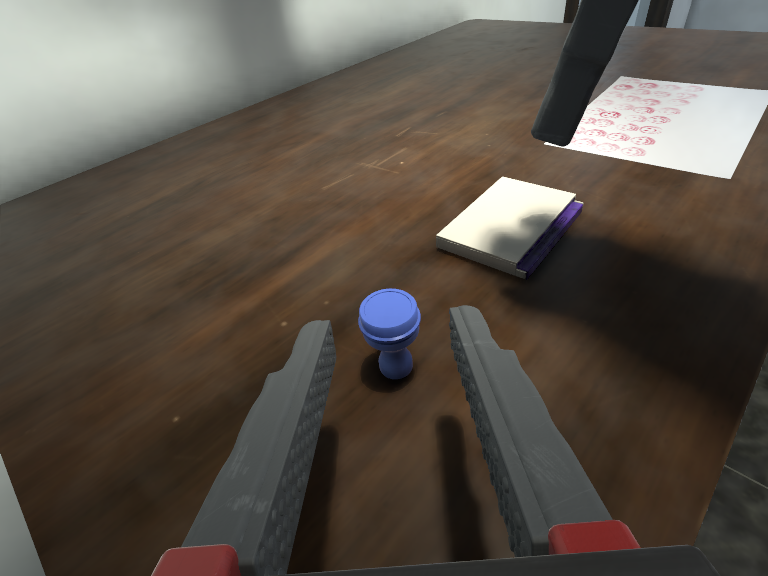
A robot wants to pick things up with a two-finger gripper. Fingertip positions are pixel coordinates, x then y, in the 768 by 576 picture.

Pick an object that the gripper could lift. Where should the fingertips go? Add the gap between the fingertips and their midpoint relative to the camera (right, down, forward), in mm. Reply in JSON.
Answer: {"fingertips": [[343, 359], [444, 344]], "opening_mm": 52, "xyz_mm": [5, 32, 219]}

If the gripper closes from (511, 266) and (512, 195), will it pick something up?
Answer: No

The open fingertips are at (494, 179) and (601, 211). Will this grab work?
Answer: No

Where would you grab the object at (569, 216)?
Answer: [[458, 211], [574, 246]]

